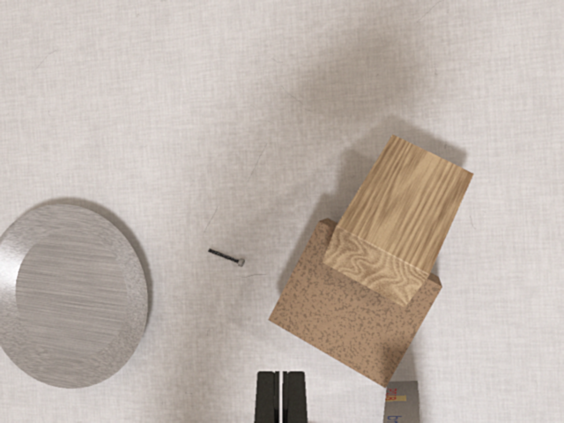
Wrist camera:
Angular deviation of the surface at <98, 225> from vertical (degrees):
68
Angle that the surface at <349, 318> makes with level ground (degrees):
0
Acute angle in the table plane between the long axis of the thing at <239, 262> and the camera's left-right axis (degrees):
19
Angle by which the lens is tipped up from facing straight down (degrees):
13
